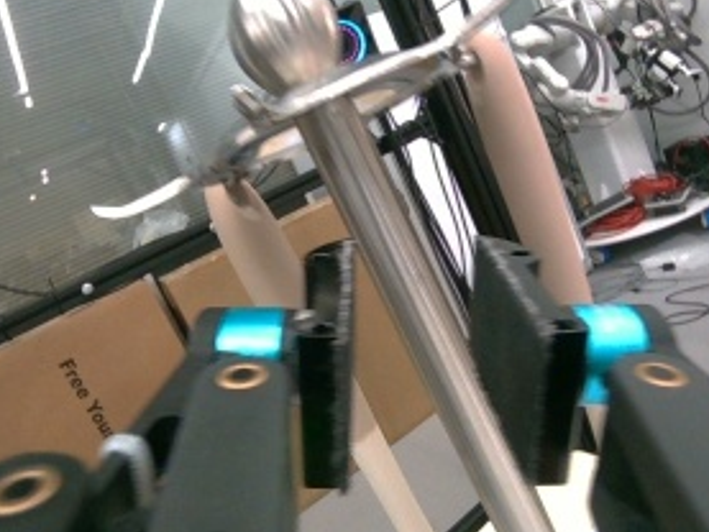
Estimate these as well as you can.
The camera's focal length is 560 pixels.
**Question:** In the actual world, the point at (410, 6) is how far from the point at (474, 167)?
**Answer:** approximately 0.383 metres

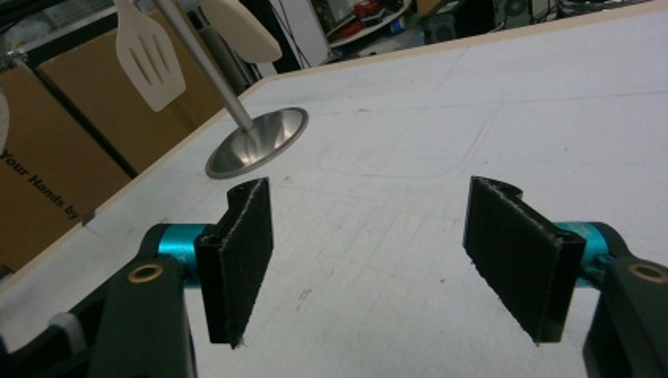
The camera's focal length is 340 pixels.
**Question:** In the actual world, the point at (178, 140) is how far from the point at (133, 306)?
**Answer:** approximately 2.086 metres

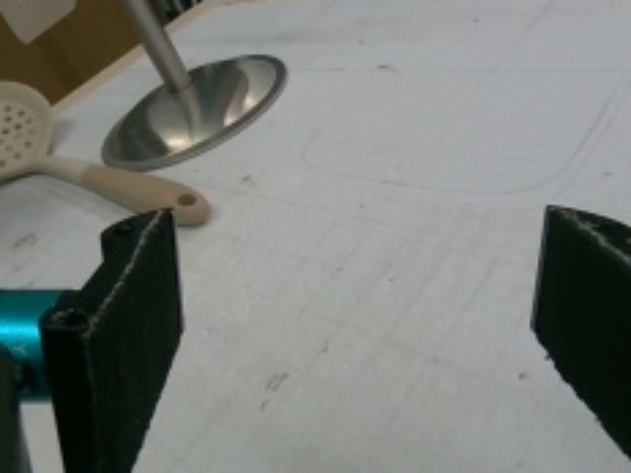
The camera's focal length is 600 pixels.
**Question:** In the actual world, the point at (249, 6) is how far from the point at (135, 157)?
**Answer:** approximately 0.263 metres

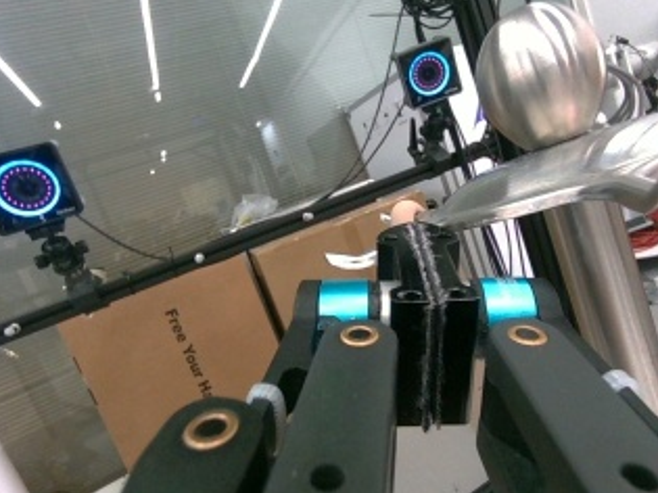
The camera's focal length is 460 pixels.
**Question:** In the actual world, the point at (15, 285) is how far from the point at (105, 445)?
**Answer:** approximately 0.900 metres

